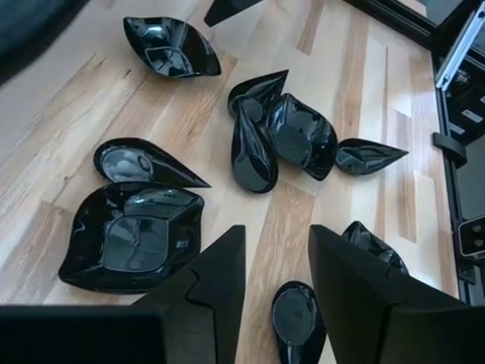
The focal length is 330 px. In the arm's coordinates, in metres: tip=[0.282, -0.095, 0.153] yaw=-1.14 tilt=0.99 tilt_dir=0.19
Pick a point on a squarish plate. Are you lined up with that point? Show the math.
Squarish plate: pixel (131, 235)
Where the gripper would land if it went straight down: (187, 331)
Gap right in the picture ≈ -0.051 m
Gap up in the picture ≈ 0.054 m
Picture right, in the arm's axes = (cos(yaw), sin(yaw)) = (cos(-1.14), sin(-1.14)) = (0.418, -0.909)
Picture up, in the arm's axes = (-sin(yaw), cos(yaw)) = (0.909, 0.418)
Move = gap right × picture right + gap up × picture up = -0.051 × (0.418, -0.909) + 0.054 × (0.909, 0.418) = (0.028, 0.069) m
Target = tip + move = (0.282, -0.095) + (0.028, 0.069) = (0.310, -0.026) m
Distance to move = √(0.028² + 0.069²) = 0.074 m
Lined up (within 0.02 m)? 0.074 ≥ 0.02, so no
